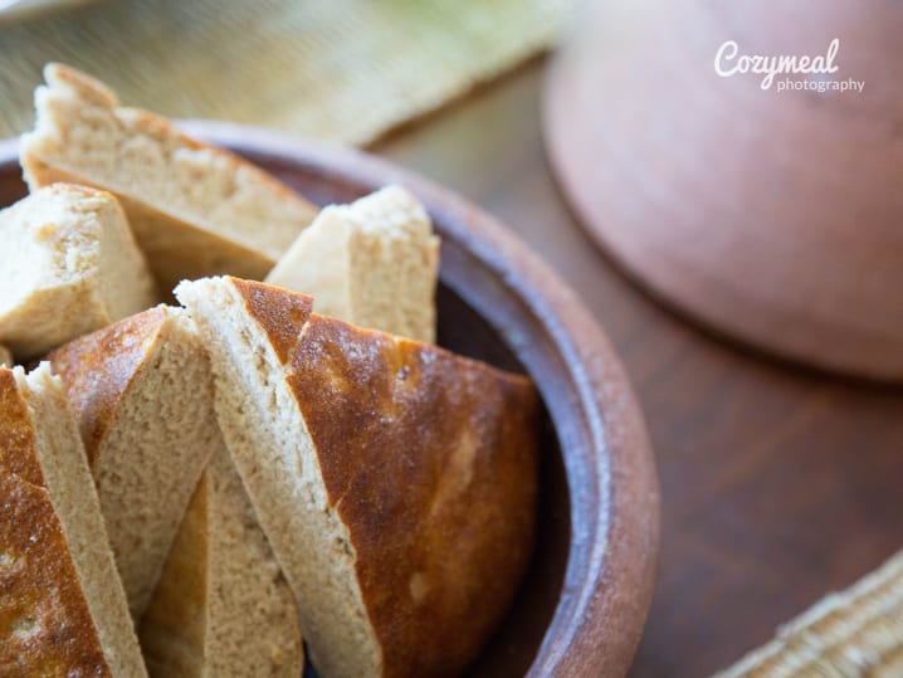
how about the moroccan bread seen at (141, 432), is it farther than 20 centimeters from the camera
Yes or no?
Yes
Q: distance between the spot at (227, 383) and the moroccan bread seen at (141, 432)? Answer in cm. Use a full sentence.
The Euclidean distance from the spot at (227, 383) to the moroccan bread seen at (141, 432) measures 2.4 centimeters.
From the viewpoint of this shot, is the spot at (227, 383) under 20 centimeters away? Yes or no?
No
For this image, determine the depth of the spot at (327, 489). Answer in cm. Use a full sentence.
In this image, the depth of the spot at (327, 489) is roughly 33.6 centimeters.
What's the range from the camera to the spot at (164, 403)? Answer in cm. Use a full sentence.
The camera sees the spot at (164, 403) at a depth of 34.3 centimeters.
How much is the distance from the spot at (327, 489) to the spot at (97, 214)? Answer in cm. Use a full sentence.
The 3D distance between the spot at (327, 489) and the spot at (97, 214) comes to 9.1 centimeters.
